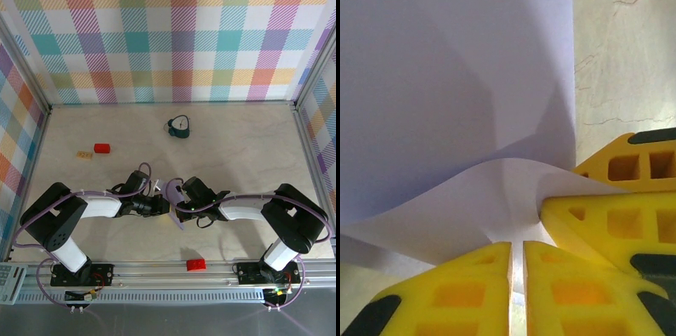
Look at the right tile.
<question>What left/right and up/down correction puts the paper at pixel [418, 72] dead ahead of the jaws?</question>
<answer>left by 2.3 centimeters, then up by 5.1 centimeters</answer>
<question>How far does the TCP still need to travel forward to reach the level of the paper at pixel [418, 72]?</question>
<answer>0.9 centimeters</answer>
